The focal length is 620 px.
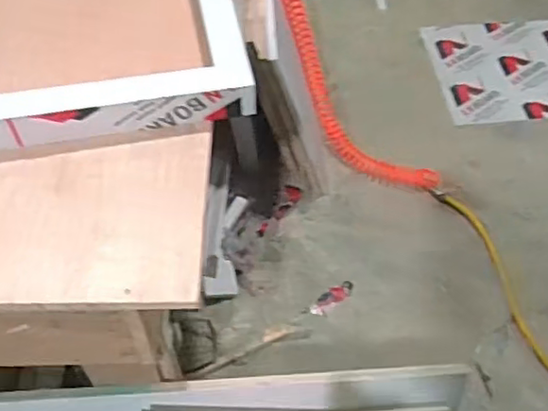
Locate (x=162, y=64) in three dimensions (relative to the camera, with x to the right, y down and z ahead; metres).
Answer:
(-0.179, -0.228, 1.003)

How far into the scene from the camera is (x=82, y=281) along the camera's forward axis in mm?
767

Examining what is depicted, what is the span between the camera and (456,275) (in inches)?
67.96

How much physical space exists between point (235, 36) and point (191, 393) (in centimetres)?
58.1

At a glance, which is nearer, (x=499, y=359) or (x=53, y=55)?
(x=53, y=55)

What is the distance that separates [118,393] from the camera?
1.041 meters

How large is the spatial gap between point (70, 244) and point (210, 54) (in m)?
0.345

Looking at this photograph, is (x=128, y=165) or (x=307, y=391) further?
(x=307, y=391)

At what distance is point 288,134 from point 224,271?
1.284ft

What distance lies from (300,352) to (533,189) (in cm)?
96.3

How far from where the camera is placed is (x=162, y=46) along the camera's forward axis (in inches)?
40.26

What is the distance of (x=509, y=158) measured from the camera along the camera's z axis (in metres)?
1.979

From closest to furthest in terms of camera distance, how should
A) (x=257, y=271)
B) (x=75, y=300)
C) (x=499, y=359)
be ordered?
(x=75, y=300), (x=499, y=359), (x=257, y=271)

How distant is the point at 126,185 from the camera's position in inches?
33.57

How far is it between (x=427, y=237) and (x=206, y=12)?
106.8 cm

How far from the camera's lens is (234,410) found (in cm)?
105.2

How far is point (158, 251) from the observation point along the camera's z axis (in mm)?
798

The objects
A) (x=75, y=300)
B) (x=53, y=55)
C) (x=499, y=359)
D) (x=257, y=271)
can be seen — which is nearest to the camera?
(x=75, y=300)

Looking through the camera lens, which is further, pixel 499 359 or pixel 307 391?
pixel 499 359

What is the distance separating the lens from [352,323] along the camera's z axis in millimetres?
1609

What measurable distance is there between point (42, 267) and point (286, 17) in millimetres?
1114

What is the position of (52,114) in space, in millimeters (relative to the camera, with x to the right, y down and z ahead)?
(-300, -124, 848)

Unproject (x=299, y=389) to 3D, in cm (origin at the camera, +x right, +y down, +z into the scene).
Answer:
(4.4, 30.8, 105.5)
